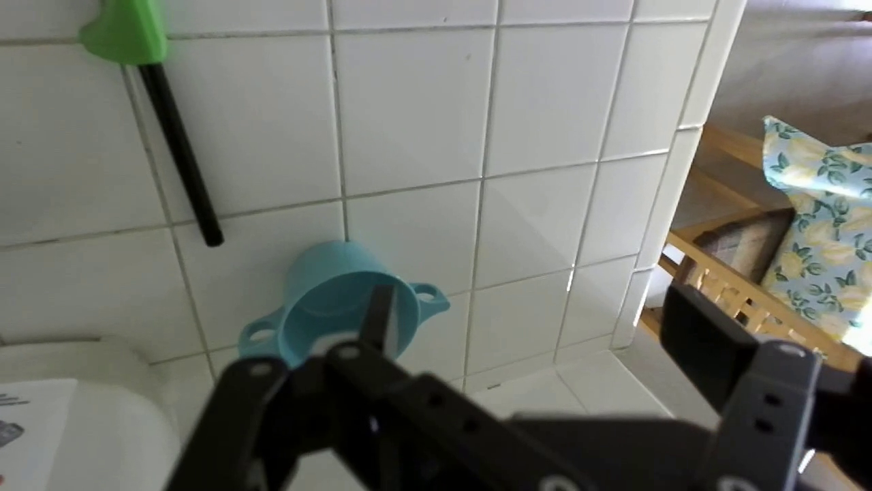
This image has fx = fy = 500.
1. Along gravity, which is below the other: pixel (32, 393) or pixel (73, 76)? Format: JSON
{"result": "pixel (73, 76)"}
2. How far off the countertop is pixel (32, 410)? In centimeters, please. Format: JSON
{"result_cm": 7}
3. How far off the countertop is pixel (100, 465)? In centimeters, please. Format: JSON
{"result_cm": 10}
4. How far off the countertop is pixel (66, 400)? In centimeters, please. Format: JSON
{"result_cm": 7}
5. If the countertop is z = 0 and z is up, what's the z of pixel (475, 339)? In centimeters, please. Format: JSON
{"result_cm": 0}
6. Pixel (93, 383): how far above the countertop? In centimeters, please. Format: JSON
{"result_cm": 5}
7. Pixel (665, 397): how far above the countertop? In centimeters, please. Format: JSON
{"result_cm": 8}
